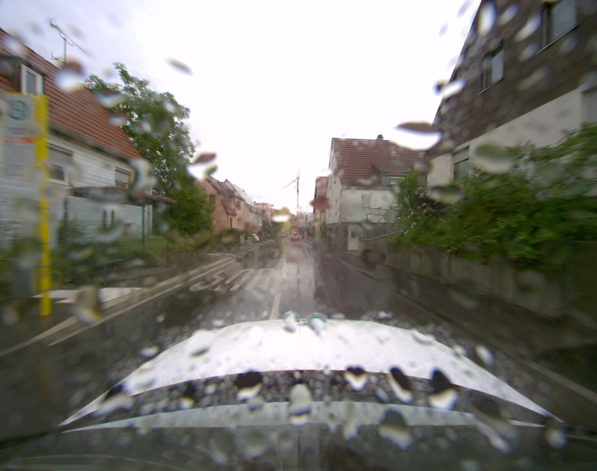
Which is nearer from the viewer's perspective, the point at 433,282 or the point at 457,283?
the point at 457,283

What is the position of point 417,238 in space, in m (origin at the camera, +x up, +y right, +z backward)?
(-0.14, 3.66, -7.11)

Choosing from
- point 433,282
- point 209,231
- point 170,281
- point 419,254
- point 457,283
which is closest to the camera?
point 457,283

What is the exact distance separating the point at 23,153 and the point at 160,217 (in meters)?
12.5

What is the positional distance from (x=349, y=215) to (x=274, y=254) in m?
56.3

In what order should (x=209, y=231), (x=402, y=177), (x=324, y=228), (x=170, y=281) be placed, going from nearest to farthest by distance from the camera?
1. (x=170, y=281)
2. (x=402, y=177)
3. (x=209, y=231)
4. (x=324, y=228)

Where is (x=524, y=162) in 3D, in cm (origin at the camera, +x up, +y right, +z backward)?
(144, 451, -455)

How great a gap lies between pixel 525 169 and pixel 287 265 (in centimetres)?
877

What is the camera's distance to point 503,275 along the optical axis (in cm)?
436

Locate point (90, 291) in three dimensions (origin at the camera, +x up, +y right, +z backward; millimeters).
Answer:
(-1329, -4943, -5213)

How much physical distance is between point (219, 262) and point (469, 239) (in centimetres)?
1005

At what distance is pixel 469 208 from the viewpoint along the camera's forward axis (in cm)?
524

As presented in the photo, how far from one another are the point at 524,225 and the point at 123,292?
8767mm

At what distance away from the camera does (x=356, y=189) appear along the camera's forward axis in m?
17.9

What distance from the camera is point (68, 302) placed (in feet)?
14.0

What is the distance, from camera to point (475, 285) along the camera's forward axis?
16.4ft

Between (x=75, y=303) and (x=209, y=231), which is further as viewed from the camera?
(x=209, y=231)

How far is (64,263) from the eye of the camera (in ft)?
19.0

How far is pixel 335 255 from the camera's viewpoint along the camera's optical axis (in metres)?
14.6

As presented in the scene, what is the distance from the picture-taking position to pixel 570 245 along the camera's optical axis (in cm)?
333

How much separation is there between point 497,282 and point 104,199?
30.7ft

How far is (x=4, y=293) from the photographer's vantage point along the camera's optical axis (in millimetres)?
4648
